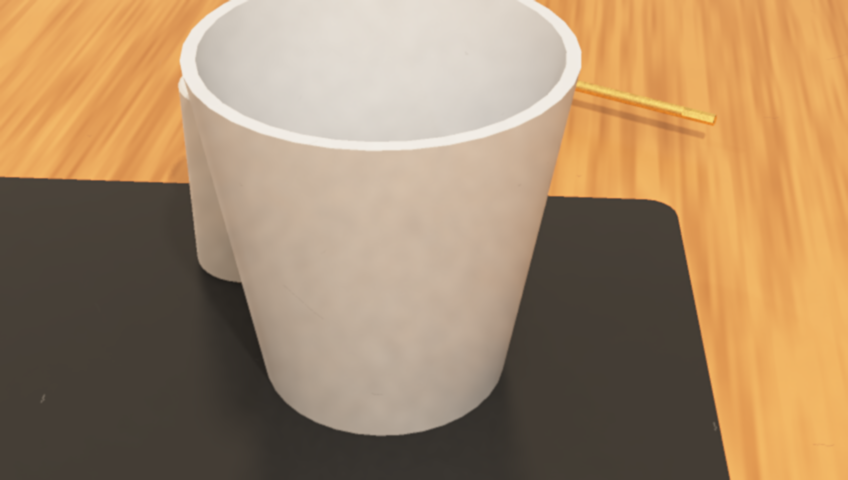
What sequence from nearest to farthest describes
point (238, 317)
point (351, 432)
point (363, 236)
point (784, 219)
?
1. point (363, 236)
2. point (351, 432)
3. point (238, 317)
4. point (784, 219)

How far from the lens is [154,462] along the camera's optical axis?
28.4 centimetres

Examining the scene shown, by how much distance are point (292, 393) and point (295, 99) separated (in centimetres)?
6.9

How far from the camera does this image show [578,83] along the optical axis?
40.7cm

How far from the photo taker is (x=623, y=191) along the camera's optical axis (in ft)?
1.24

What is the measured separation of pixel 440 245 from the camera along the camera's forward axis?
253mm

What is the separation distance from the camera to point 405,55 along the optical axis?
30.8cm

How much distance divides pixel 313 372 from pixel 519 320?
0.217ft

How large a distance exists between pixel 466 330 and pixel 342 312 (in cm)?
2.8

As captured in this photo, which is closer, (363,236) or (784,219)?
(363,236)

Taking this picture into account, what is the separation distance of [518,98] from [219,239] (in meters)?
0.09

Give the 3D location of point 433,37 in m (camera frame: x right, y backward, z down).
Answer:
(0.002, -0.304, -0.048)

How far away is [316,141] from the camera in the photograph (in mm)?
237

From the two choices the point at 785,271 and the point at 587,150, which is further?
the point at 587,150

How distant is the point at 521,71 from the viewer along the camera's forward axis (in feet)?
0.96

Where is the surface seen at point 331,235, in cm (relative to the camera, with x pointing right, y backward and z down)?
(-1.8, -25.0, -0.1)

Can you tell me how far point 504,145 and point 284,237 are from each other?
4.8 cm

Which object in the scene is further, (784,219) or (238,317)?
(784,219)

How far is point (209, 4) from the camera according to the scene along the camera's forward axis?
0.48m

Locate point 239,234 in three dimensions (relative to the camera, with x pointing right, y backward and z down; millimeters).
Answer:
(-39, -269, -1)

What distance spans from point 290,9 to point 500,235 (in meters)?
0.08

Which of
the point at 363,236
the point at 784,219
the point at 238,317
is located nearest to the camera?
the point at 363,236

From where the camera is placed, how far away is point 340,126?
314 mm
